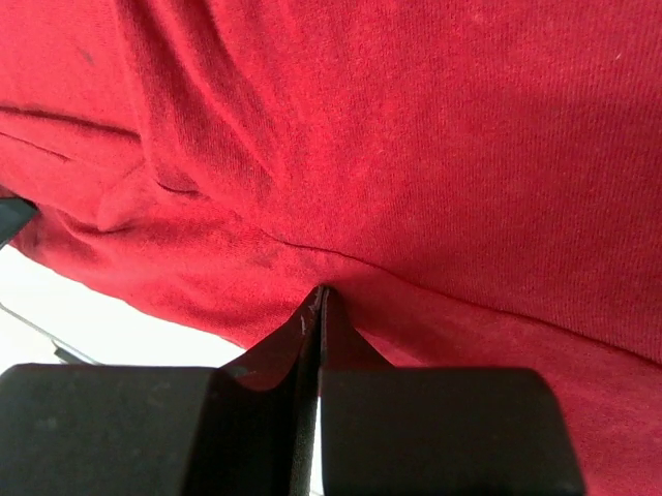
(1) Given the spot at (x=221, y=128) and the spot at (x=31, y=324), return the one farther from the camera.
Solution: the spot at (x=31, y=324)
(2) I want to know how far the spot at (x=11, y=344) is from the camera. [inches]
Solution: 26 inches
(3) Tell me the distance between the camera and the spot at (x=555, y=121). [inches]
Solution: 3 inches
